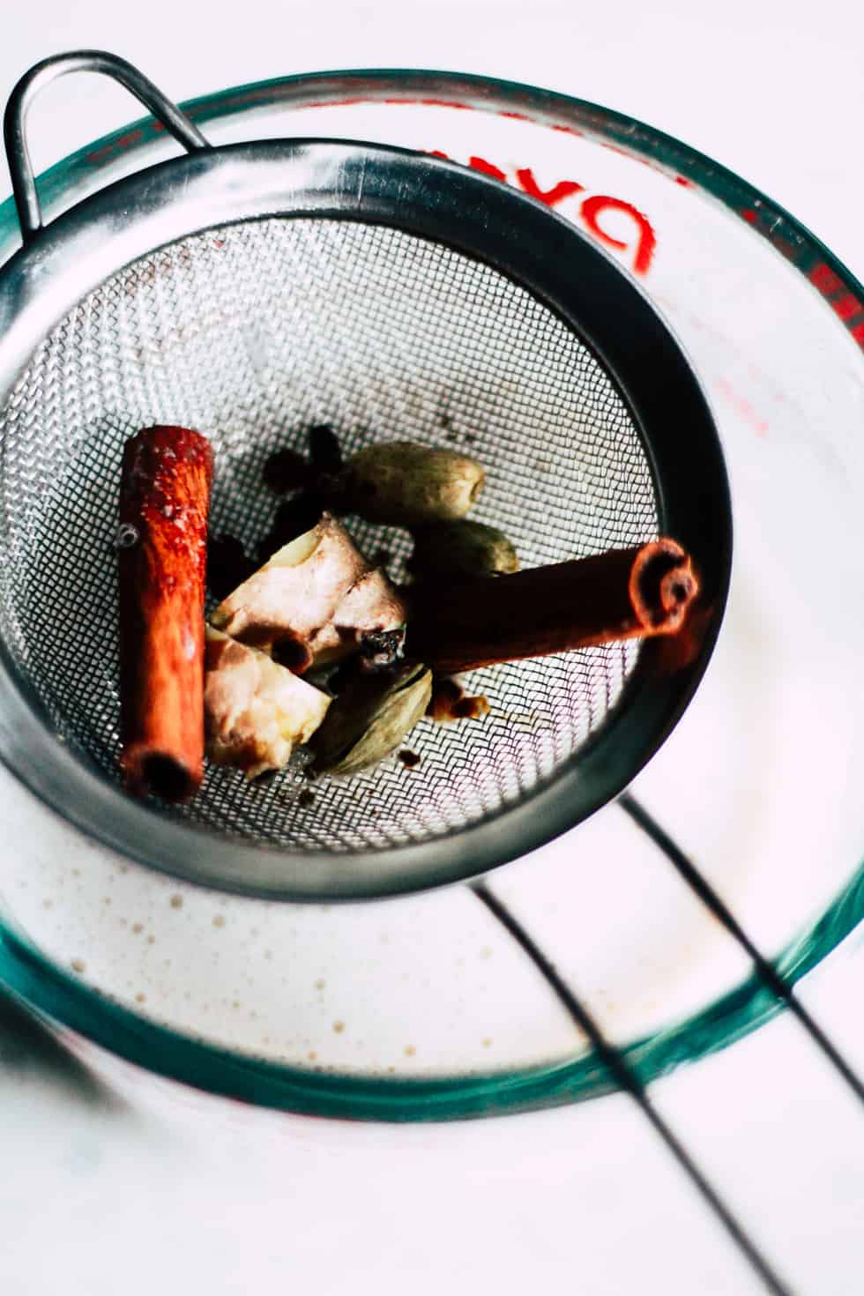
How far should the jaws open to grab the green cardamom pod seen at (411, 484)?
About 0.010m.
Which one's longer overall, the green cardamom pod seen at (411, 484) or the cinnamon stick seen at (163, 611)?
Probably the cinnamon stick.
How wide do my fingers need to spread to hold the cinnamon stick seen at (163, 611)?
The cinnamon stick seen at (163, 611): about 0.009m.
